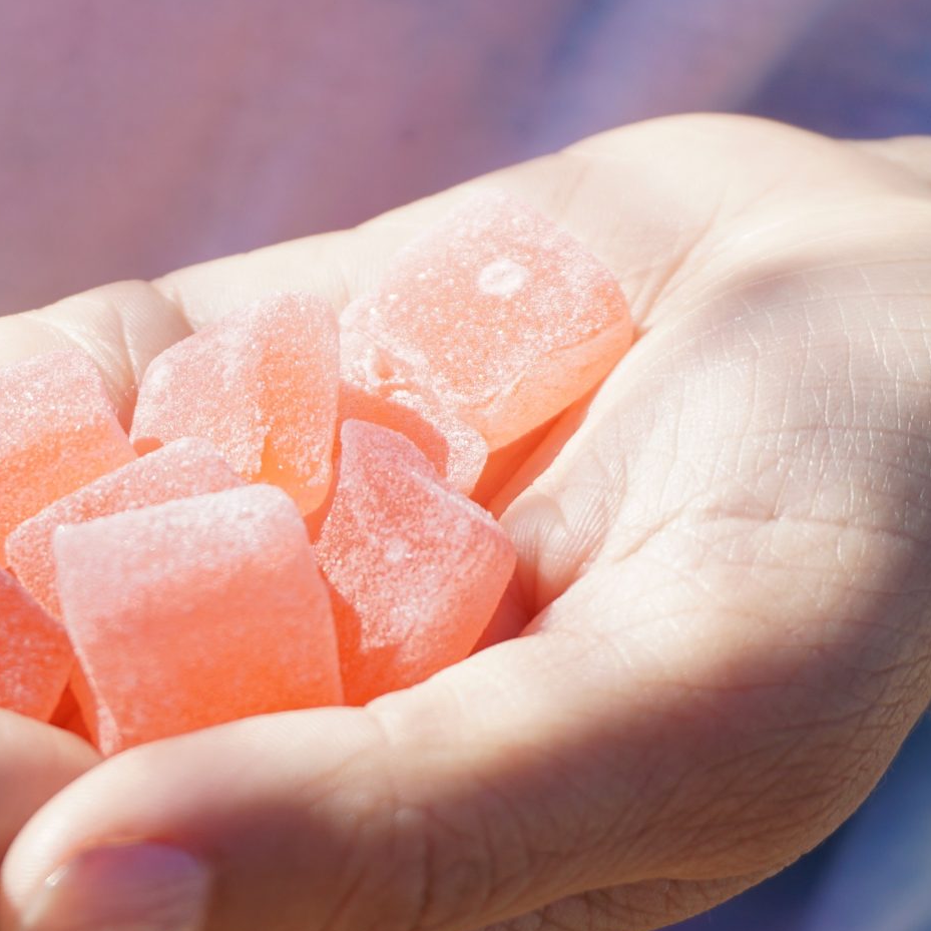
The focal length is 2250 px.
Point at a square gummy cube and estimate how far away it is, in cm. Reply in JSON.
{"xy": [195, 614], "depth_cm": 14.7}
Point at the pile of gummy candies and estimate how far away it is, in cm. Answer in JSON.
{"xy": [234, 491], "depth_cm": 15.8}
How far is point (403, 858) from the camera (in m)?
0.119
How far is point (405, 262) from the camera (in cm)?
17.4
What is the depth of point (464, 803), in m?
0.120
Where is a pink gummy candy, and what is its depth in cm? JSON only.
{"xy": [498, 314], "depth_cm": 16.4}
